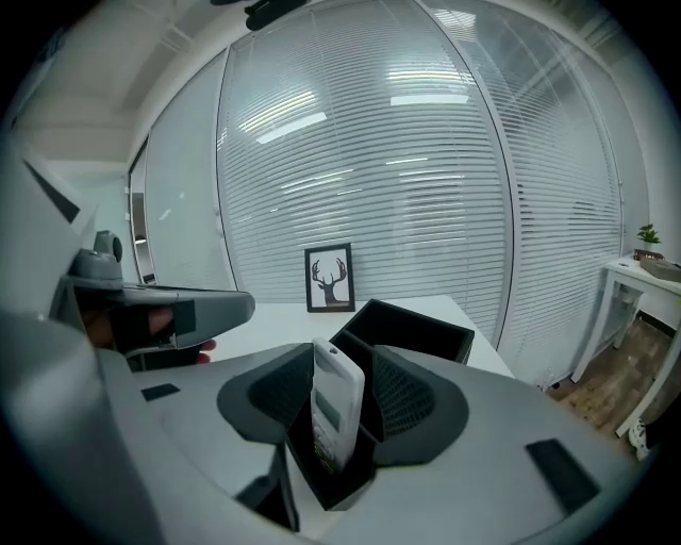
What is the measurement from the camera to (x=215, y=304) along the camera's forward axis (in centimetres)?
8.0

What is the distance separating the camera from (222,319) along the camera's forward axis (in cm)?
8.5

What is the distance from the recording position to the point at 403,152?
0.40 m

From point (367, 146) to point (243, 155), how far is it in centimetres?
49.6

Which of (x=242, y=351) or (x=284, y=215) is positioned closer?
(x=242, y=351)

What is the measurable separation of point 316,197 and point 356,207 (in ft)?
0.45

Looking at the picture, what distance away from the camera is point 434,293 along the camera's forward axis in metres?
0.47

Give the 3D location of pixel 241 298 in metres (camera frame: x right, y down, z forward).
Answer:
(-0.070, 0.021, 0.102)

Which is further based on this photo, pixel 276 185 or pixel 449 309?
pixel 276 185

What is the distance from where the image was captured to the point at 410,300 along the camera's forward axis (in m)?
0.48

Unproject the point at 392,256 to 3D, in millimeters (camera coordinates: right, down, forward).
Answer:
(158, -40, 482)

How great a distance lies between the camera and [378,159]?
423 millimetres

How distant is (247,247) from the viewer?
1.987 feet

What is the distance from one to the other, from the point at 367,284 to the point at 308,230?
269 mm

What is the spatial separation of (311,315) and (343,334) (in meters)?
0.34

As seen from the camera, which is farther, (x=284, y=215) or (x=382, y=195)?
(x=284, y=215)

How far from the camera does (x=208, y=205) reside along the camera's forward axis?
606mm
